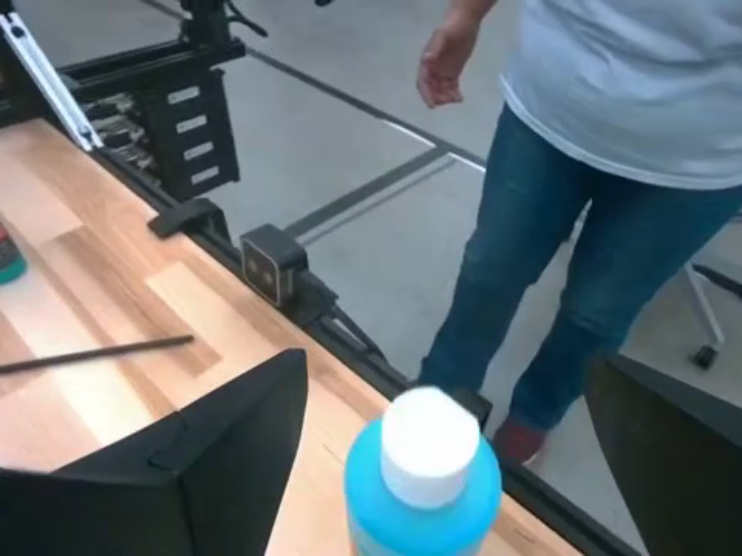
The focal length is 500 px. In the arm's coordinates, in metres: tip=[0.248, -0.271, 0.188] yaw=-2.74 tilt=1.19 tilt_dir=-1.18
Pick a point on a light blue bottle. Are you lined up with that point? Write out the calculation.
Light blue bottle: at (422, 479)
Going straight down, the gripper lands at: (445, 451)
Offset right in the picture ≈ -0.006 m
Offset up in the picture ≈ -0.006 m
Picture right, in the arm's axes = (cos(yaw), sin(yaw)) = (cos(-2.74), sin(-2.74)) = (-0.920, -0.391)
Picture up, in the arm's axes = (-sin(yaw), cos(yaw)) = (0.391, -0.920)
Move = offset right * picture right + offset up * picture up = -0.006 * (-0.920, -0.391) + (-0.006) * (0.391, -0.920) = (0.003, 0.008) m
Target = tip + move = (0.248, -0.271) + (0.003, 0.008) = (0.251, -0.263) m
Distance to move = sqrt(0.003^2 + 0.008^2) = 0.009 m
Lined up (within 0.02 m)? 0.009 < 0.02, so yes
